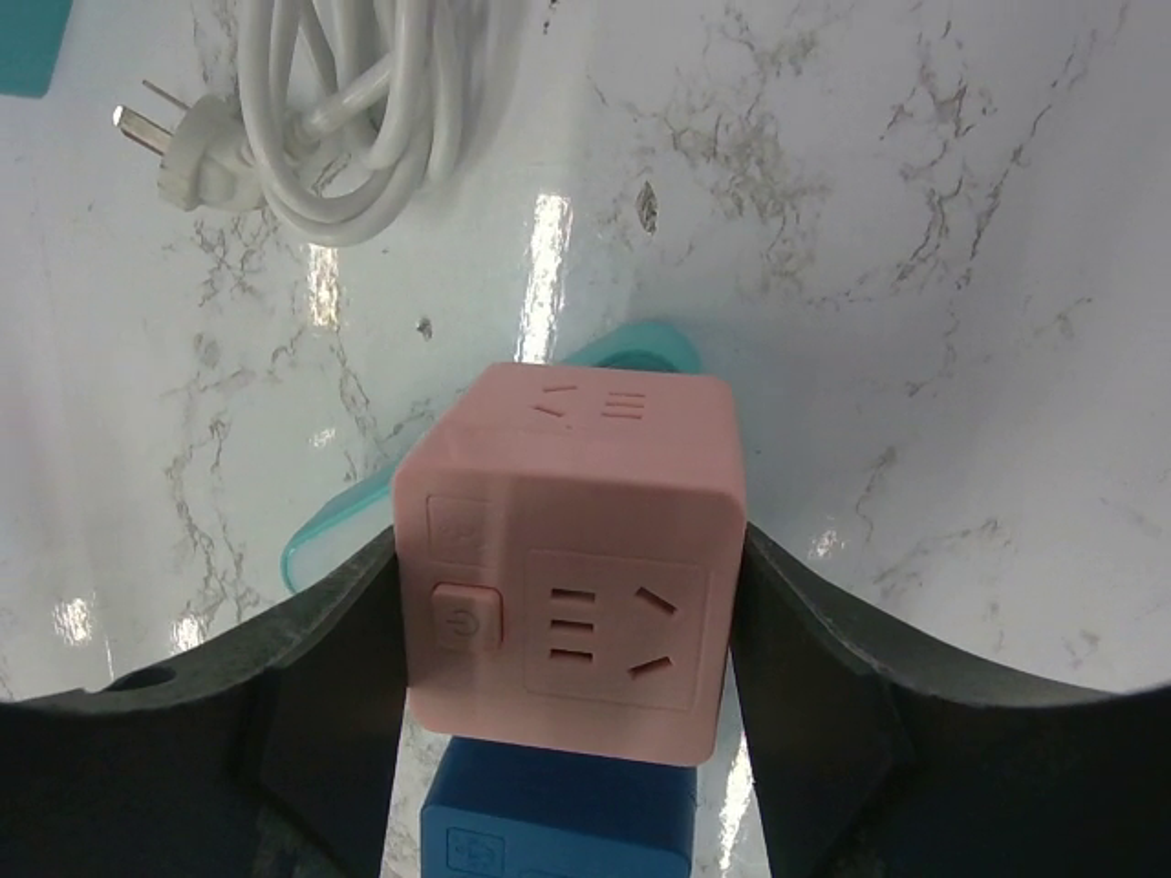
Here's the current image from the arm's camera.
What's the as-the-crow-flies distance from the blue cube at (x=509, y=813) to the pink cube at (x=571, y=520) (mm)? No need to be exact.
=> Roughly 85 mm
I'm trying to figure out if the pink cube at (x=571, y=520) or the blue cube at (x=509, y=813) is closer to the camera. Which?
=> The pink cube
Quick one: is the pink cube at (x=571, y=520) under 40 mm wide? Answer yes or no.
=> No
